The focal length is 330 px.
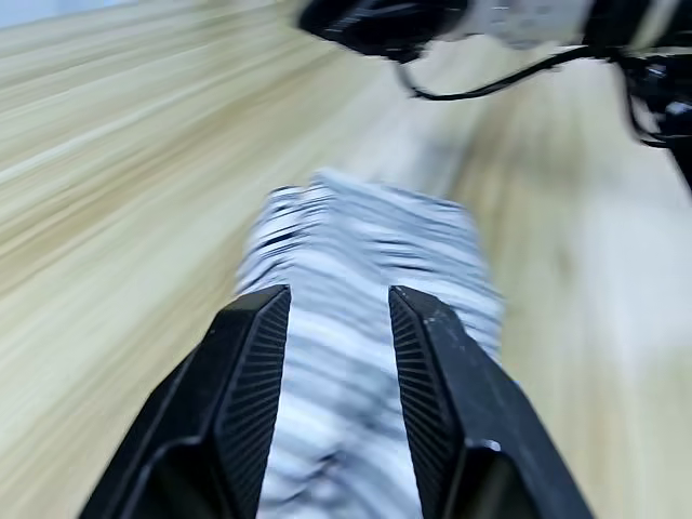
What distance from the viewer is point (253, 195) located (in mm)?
302

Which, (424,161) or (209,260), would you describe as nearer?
(209,260)

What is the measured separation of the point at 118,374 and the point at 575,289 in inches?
12.16

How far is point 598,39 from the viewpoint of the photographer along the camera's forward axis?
0.771 feet

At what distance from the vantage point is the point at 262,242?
0.22m

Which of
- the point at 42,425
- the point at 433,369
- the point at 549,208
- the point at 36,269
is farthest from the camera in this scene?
the point at 549,208

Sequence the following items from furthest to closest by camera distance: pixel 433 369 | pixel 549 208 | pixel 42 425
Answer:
pixel 549 208, pixel 42 425, pixel 433 369

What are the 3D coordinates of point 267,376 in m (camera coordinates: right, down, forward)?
(-0.018, 0.022, 0.073)

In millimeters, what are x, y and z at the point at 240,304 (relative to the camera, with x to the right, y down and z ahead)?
(-25, 6, 78)

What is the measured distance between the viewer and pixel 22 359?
18.1cm

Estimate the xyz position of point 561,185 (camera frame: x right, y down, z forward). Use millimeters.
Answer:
(226, -97, 347)

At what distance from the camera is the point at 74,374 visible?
178 millimetres

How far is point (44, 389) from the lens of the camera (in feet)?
0.56

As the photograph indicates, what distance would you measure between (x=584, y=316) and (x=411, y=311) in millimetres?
218

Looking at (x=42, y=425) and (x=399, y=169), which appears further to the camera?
(x=399, y=169)

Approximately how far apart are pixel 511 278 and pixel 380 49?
0.603 ft

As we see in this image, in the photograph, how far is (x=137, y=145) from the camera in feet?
1.14

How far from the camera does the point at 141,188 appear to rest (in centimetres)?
29.8

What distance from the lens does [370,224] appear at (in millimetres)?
244

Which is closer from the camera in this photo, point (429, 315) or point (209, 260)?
point (429, 315)

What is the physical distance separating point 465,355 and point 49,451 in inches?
7.85

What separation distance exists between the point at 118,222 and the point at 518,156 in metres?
0.41

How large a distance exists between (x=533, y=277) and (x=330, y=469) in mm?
206
